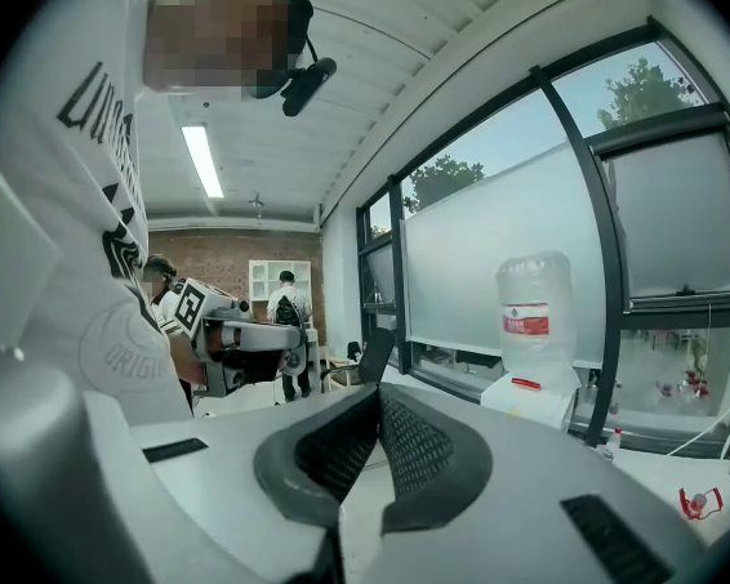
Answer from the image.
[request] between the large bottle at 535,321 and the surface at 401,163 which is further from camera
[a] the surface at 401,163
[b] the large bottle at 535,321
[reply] a
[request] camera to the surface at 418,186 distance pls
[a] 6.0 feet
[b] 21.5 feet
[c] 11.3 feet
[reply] a
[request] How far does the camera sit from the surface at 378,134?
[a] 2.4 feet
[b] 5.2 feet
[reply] b
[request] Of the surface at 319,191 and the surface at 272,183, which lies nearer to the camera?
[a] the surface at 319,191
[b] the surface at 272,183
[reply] b
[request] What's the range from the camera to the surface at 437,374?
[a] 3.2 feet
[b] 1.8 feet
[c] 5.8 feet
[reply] c
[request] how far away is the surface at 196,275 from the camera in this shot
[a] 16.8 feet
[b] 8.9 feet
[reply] b
